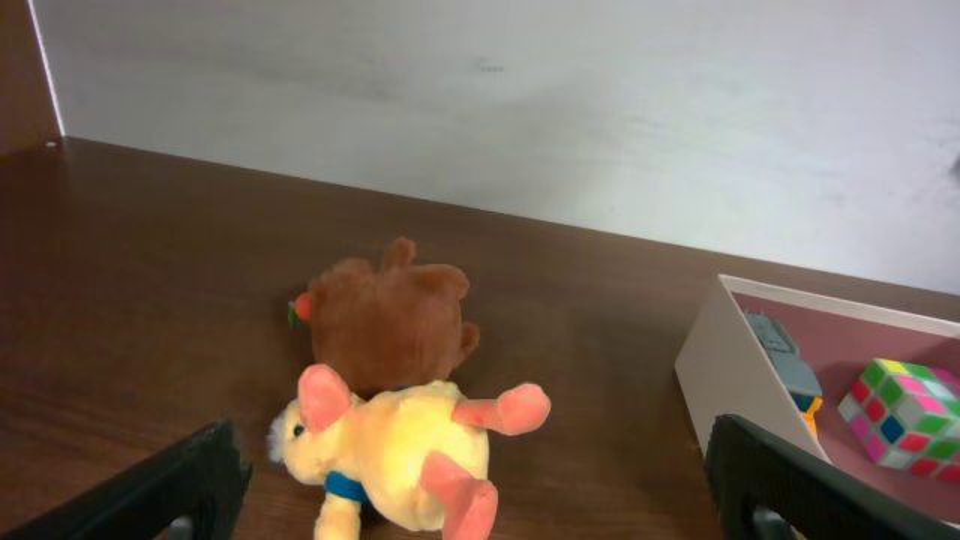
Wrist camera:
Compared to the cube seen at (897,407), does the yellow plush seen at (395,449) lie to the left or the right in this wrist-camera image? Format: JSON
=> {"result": "left"}
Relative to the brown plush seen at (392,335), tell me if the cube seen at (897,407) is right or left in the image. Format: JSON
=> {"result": "right"}
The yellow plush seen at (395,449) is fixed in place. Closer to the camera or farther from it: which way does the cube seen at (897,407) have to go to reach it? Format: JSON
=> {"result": "closer"}
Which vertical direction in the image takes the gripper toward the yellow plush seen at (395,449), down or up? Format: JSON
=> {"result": "down"}
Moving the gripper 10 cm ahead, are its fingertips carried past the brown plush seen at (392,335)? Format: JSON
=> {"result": false}
